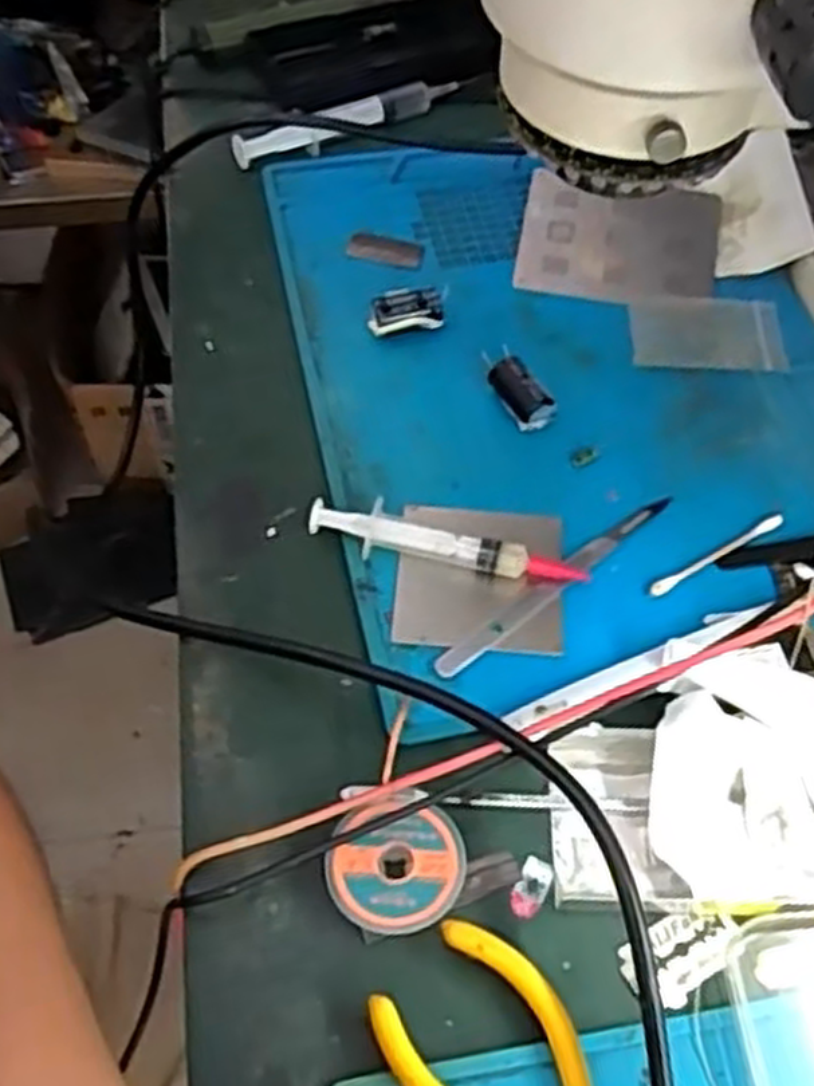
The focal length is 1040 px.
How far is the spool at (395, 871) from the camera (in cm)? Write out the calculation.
Edges: (398, 792), (398, 936)
True size ≈ 4.9 cm
Apparent size = 936 - 792 = 144 px
Distance = focal length · true size / apparent size = 1040 · 4.9 / 144 = 35.4 cm
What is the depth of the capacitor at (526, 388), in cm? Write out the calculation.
Edges: (499, 357), (545, 427)
True size ≈ 3.8 cm
Apparent size = √((545 - 499)² + (427 - 357)²) = 84 px
Distance = focal length · true size / apparent size = 1040 · 3.8 / 84 = 47.0 cm
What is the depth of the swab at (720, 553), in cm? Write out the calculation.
Edges: (648, 595), (783, 516)
True size ≈ 6.5 cm
Apparent size = √((783 - 648)² + (595 - 516)²) = 156 px
Distance = focal length · true size / apparent size = 1040 · 6.5 / 156 = 43.3 cm
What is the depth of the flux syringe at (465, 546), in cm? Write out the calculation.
Edges: (309, 514), (588, 578)
True size ≈ 11.7 cm
Apparent size = √((588 - 309)² + (578 - 514)²) = 286 px
Distance = focal length · true size / apparent size = 1040 · 11.7 / 286 = 42.5 cm
